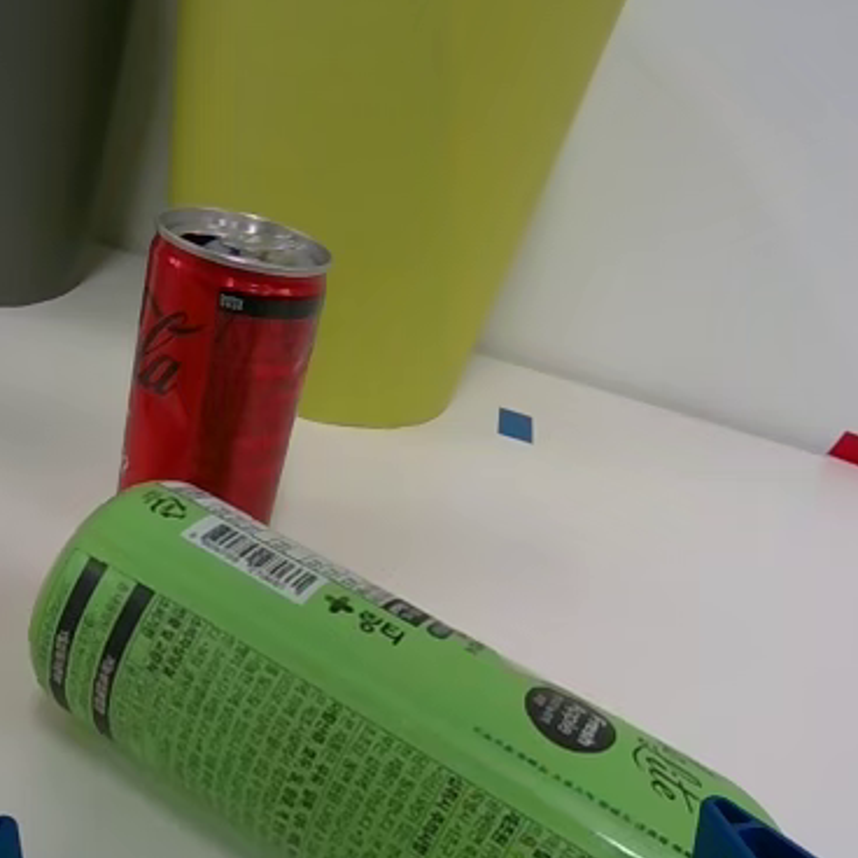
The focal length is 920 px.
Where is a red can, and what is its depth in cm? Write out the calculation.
Location: (224, 329)
Opposite edges: (139, 339), (302, 379)
Size in pixels = √((302 - 139)² + (379 - 339)²) = 168 px
Actual size ≈ 4.9 cm
Distance from the camera = focal length × actual size / size in pixels = 920 × 4.9 / 168 = 26.8 cm
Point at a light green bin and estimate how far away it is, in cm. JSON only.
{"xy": [409, 57], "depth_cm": 33.5}
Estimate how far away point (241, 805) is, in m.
0.194
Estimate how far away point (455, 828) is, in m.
0.173
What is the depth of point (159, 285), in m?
0.257
